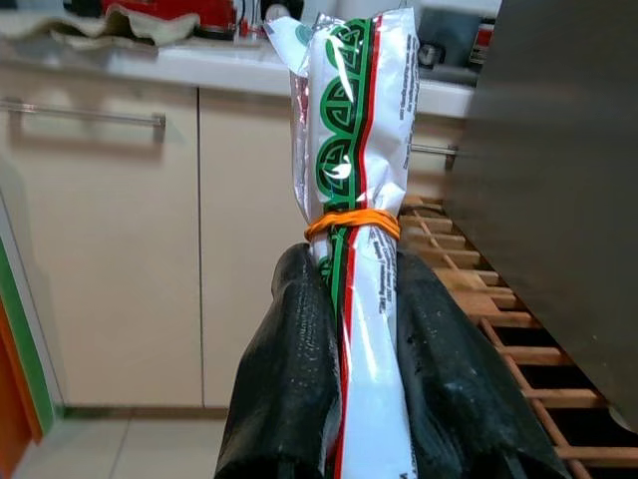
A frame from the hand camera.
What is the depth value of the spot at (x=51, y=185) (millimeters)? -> 613 mm
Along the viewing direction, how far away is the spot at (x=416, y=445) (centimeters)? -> 6 cm
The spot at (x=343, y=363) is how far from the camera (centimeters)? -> 7 cm
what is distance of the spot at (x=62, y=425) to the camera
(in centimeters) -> 93 cm
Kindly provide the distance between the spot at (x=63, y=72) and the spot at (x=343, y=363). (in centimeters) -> 62 cm
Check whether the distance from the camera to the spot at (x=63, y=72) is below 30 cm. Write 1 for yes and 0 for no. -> 0
